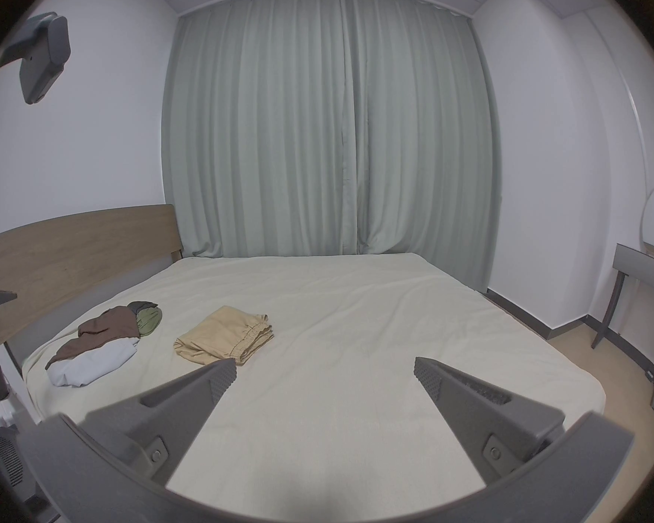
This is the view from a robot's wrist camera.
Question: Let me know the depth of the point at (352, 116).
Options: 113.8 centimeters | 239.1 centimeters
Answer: 113.8 centimeters

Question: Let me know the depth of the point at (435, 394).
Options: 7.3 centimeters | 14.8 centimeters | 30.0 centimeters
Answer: 7.3 centimeters

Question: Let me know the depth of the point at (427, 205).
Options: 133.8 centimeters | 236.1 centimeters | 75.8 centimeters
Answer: 133.8 centimeters

